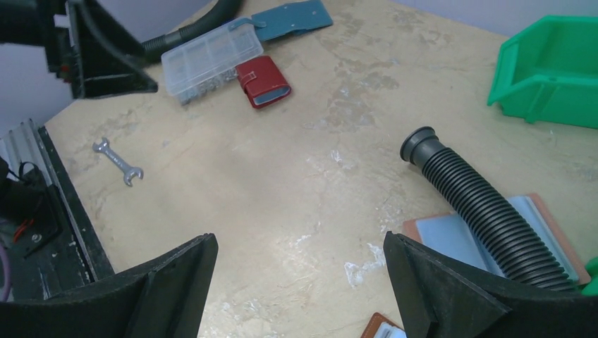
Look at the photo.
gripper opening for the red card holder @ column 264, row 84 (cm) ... 8
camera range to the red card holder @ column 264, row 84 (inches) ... 21
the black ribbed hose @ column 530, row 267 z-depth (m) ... 0.27
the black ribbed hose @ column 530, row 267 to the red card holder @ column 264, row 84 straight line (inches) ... 18
